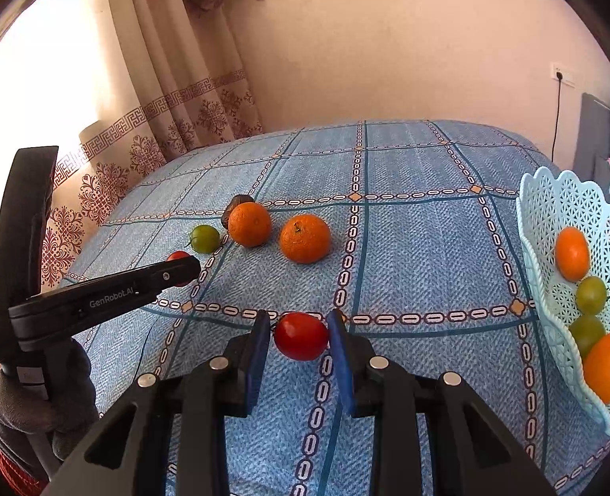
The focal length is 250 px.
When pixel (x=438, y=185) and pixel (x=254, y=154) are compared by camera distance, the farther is pixel (x=254, y=154).
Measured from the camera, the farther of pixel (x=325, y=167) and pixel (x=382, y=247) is pixel (x=325, y=167).
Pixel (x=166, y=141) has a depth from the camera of 581 mm.
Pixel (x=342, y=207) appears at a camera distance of 228 mm.
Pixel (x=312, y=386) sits 124 mm from the camera.
